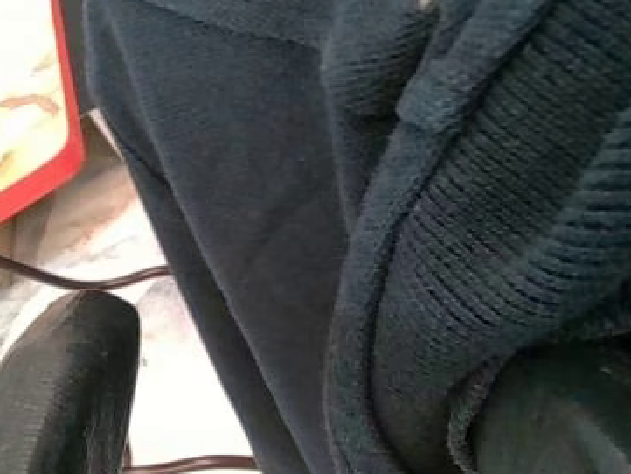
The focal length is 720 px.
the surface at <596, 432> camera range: 7 centimeters
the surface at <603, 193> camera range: 7 centimeters
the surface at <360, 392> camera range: 9 centimeters
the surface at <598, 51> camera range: 6 centimeters
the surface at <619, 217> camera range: 7 centimeters
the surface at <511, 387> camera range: 8 centimeters
